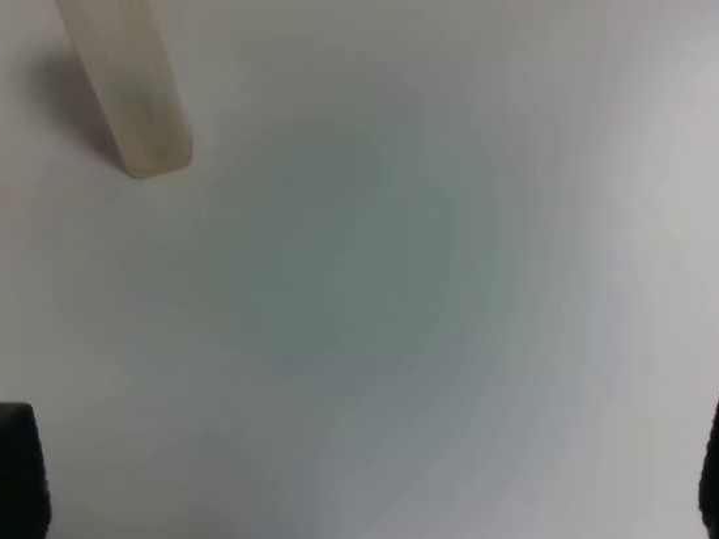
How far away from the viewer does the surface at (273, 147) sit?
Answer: ~480 millimetres
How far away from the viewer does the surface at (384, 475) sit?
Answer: ~355 millimetres
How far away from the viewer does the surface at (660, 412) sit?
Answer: ~377 millimetres
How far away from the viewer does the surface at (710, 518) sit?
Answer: ~122 millimetres
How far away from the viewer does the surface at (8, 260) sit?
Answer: ~424 millimetres
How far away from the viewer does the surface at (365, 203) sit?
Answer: ~455 millimetres
